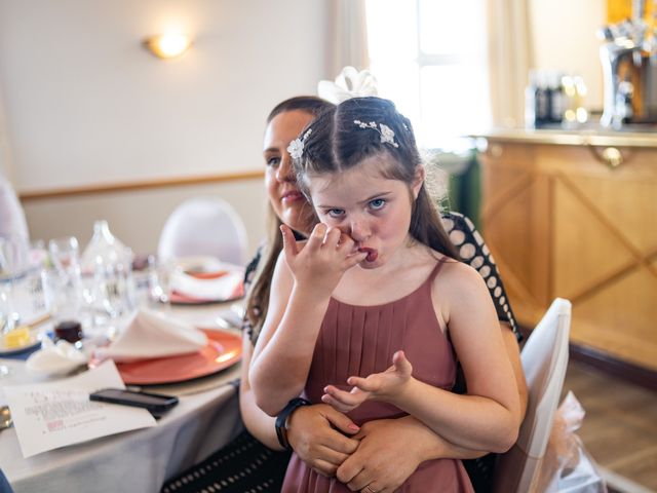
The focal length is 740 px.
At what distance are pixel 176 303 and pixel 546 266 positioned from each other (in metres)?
2.20

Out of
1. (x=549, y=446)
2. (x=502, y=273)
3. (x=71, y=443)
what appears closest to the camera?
(x=71, y=443)

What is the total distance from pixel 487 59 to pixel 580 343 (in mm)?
2573

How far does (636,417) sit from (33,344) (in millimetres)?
2447

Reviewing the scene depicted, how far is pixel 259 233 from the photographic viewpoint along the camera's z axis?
481 cm

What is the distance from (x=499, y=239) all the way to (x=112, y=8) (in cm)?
248

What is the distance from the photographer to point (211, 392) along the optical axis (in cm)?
149

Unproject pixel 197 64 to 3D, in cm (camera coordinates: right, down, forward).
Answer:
(-78, -109, 445)

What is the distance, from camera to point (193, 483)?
1471 millimetres

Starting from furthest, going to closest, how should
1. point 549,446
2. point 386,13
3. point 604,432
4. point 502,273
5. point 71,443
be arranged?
point 386,13 → point 502,273 → point 604,432 → point 549,446 → point 71,443

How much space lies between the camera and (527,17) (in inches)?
215

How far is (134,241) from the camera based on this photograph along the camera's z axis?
4.39 meters

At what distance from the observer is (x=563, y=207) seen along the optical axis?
358cm

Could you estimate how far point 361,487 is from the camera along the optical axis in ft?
3.82

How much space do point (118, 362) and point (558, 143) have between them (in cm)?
253

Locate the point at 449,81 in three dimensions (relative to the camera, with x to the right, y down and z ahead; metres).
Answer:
(0.90, -1.23, 5.54)

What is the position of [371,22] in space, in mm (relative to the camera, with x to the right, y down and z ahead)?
(298, -1568, 5195)

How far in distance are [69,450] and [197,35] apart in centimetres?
356

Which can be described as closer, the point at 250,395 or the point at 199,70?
the point at 250,395

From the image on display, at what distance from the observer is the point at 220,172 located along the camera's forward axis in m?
4.62

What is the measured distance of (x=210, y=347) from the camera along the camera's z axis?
5.58 ft

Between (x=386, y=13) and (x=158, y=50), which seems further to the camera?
(x=386, y=13)

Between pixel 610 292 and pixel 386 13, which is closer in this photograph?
pixel 610 292
